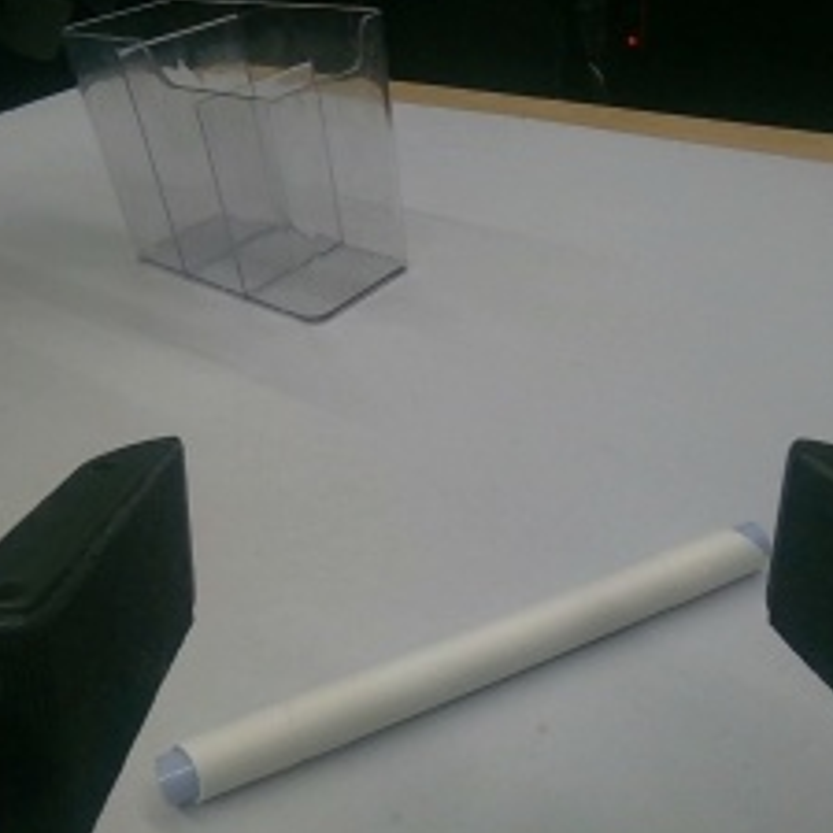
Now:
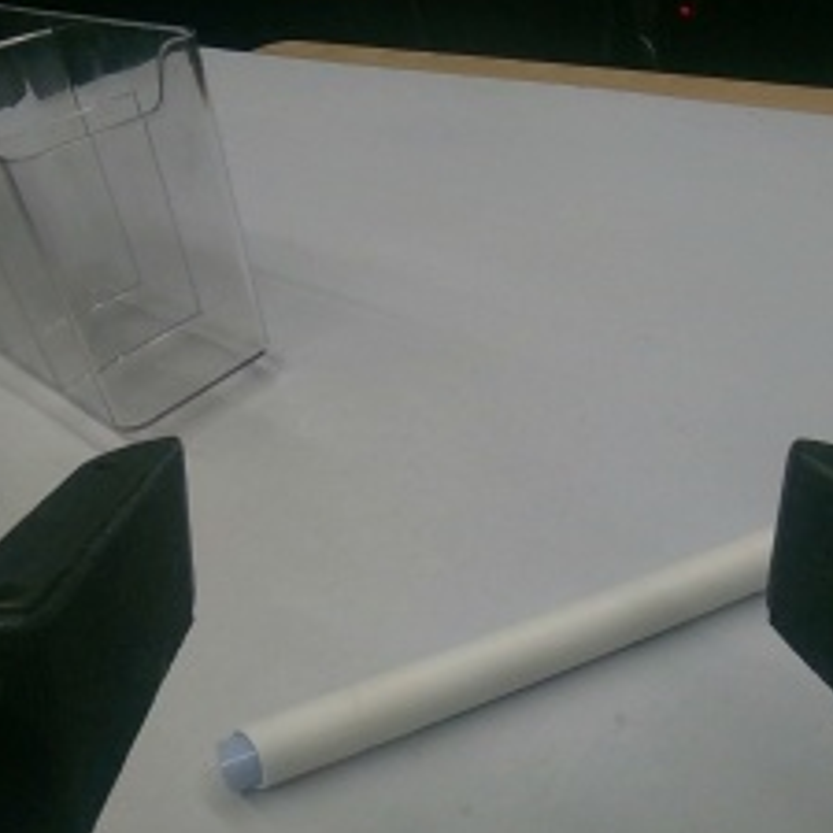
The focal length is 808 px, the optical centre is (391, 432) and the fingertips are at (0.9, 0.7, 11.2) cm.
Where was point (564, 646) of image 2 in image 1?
[501, 655]
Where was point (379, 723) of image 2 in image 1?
[314, 736]
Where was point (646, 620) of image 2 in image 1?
[592, 624]
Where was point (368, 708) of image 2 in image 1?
[304, 722]
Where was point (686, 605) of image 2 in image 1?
[625, 611]
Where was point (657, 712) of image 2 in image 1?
[587, 717]
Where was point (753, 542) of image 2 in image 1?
[703, 546]
